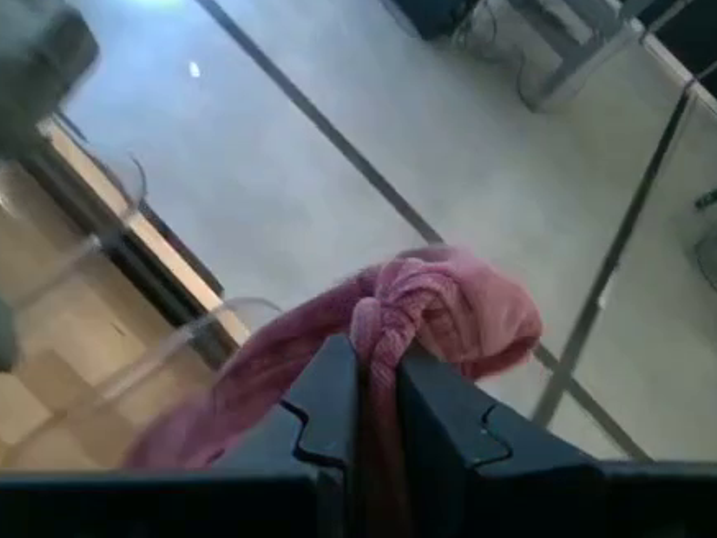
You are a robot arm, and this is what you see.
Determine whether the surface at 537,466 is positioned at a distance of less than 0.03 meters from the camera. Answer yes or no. No
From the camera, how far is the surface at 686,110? 3.92 meters
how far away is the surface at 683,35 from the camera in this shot 3.69 meters
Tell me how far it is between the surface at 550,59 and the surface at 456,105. 0.79 meters
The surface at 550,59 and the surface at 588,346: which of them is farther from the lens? The surface at 550,59
